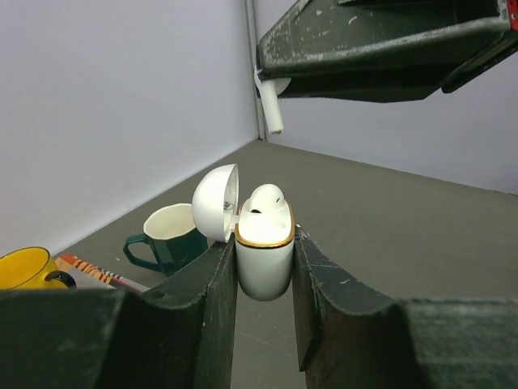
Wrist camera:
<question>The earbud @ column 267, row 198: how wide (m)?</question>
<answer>0.013 m.</answer>
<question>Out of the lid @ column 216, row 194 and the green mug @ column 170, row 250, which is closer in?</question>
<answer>The lid.</answer>
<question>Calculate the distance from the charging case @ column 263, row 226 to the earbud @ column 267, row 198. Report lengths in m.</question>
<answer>0.015 m.</answer>
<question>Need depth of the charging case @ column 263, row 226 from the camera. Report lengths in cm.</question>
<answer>11.6 cm.</answer>
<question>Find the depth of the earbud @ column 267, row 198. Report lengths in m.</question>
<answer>0.127 m.</answer>
